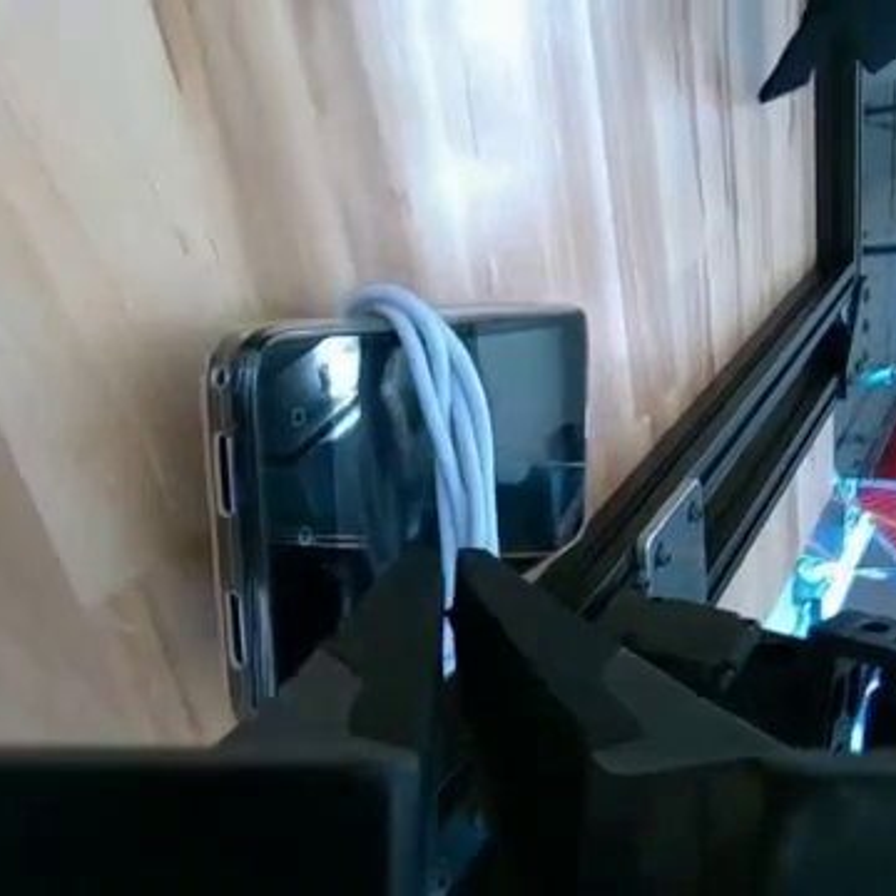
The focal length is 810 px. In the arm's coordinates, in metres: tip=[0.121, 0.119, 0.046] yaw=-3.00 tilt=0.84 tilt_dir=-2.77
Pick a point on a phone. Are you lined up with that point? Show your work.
Phone: at (319, 456)
Where the gripper would land, going straight down: (268, 529)
Offset right in the picture ≈ 0.010 m
Offset up in the picture ≈ 0.012 m
Picture right, in the arm's axes = (cos(yaw), sin(yaw)) = (cos(-3.00), sin(-3.00)) = (-0.990, -0.141)
Picture up, in the arm's axes = (-sin(yaw), cos(yaw)) = (0.141, -0.990)
Move = offset right × picture right + offset up × picture up = 0.010 × (-0.990, -0.141) + 0.012 × (0.141, -0.990) = (-0.008, -0.013) m
Goal = tip + move = (0.121, 0.119) + (-0.008, -0.013) = (0.113, 0.106) m
Distance to move = √((-0.008)² + (-0.013)²) = 0.015 m
Lined up (within 0.02 m)? 0.015 < 0.02, so yes
